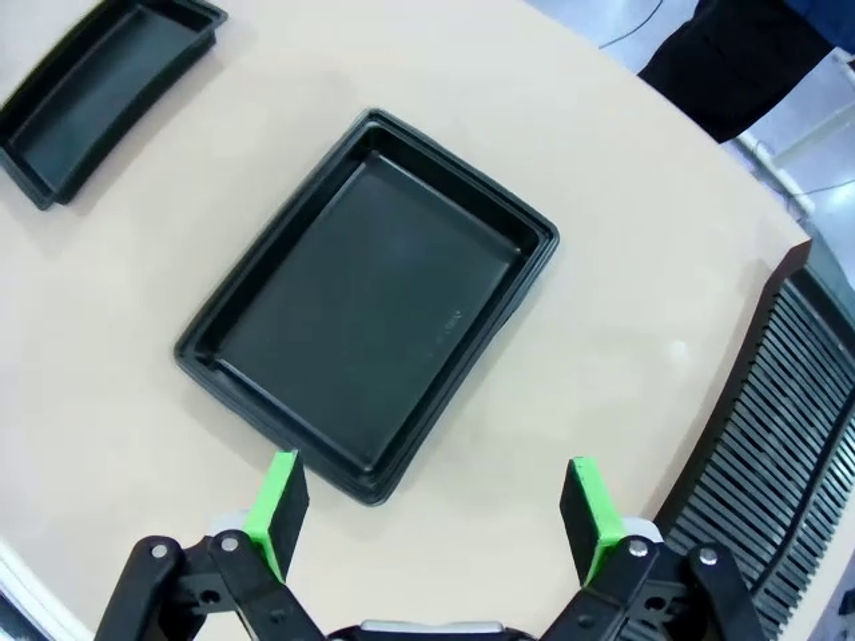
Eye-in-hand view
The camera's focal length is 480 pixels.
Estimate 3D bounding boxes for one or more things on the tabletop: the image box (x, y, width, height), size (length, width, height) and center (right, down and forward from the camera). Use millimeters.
1. black plastic tray: [176, 111, 382, 392]; [188, 138, 28]; [-32, -14, 267] mm

